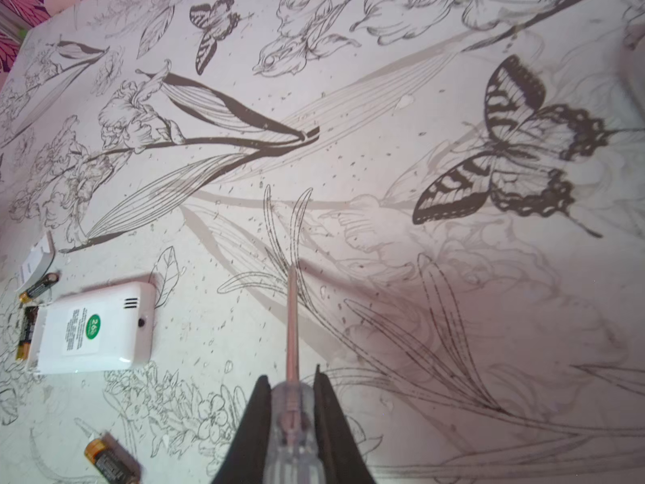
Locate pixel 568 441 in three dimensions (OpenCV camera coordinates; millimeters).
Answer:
(84, 65, 107)

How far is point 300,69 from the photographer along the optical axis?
0.630 ft

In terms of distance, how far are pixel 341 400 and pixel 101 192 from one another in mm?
272

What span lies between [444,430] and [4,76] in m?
0.868

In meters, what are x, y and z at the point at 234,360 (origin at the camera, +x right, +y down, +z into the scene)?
(-0.051, 0.064, 0.153)

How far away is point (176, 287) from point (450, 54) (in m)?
0.215

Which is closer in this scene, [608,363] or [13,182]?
[608,363]

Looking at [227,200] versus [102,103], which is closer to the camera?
[227,200]

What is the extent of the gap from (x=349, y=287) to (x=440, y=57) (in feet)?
0.429

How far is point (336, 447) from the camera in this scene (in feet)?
0.203

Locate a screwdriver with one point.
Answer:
(293,327)

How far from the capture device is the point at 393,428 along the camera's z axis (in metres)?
0.123

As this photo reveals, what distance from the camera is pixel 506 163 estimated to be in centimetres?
13.6

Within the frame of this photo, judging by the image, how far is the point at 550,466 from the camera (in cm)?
10.7

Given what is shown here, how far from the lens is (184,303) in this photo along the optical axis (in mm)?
175

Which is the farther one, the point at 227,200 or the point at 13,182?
the point at 13,182

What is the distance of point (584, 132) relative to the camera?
0.424 ft

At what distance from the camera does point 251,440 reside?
6.2 cm
